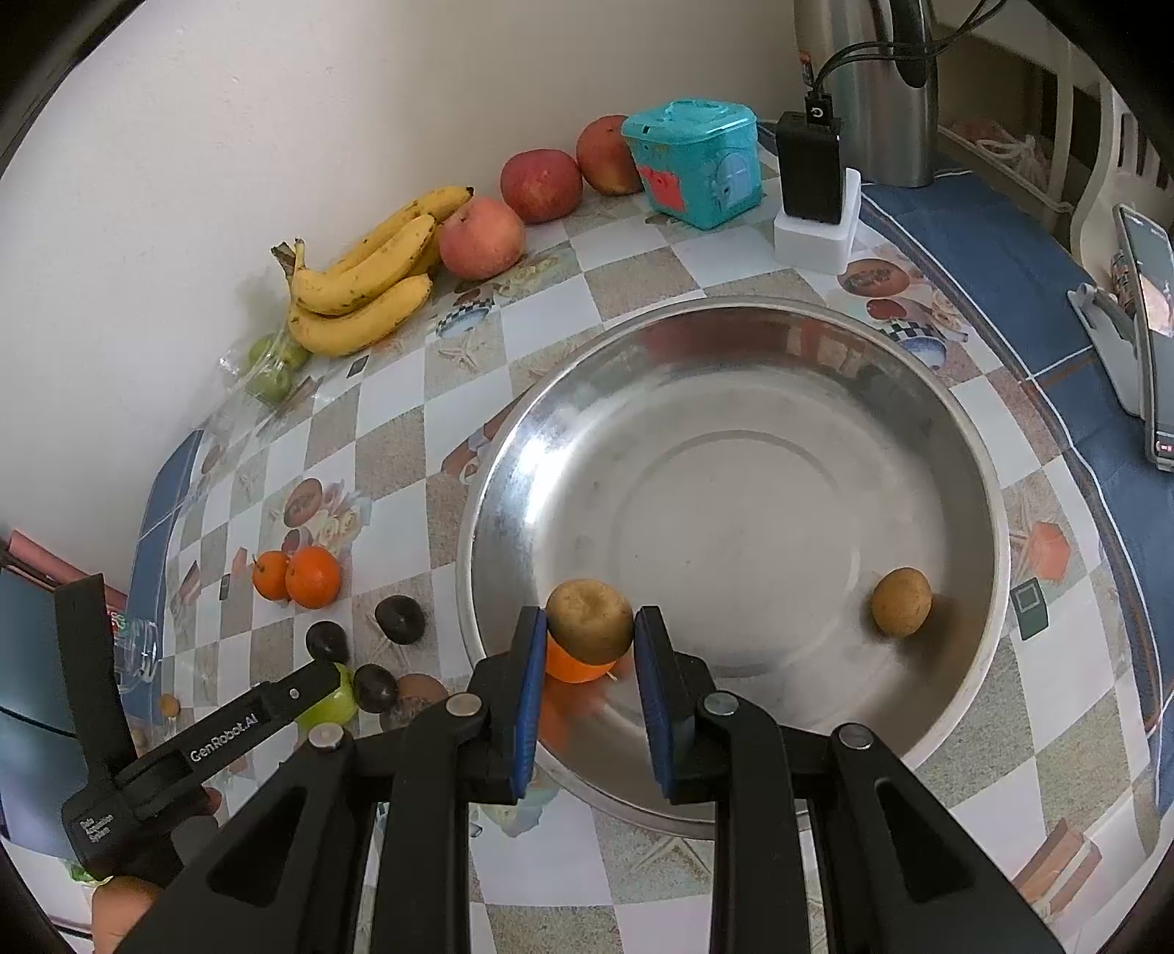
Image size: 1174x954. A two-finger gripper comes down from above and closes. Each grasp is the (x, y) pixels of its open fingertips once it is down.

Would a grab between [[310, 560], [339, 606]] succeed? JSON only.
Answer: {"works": true}

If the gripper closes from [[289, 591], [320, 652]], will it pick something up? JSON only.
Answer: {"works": false, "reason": "slips"}

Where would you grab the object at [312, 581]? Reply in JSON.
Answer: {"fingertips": [[307, 638], [344, 527]]}

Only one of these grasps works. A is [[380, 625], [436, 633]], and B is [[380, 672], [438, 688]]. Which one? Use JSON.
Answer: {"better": "A", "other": "misses"}

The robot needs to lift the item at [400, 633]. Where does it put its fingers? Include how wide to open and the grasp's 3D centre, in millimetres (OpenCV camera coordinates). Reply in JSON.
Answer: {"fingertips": [[367, 625], [455, 624]], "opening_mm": 66, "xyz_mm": [-96, 65, 226]}

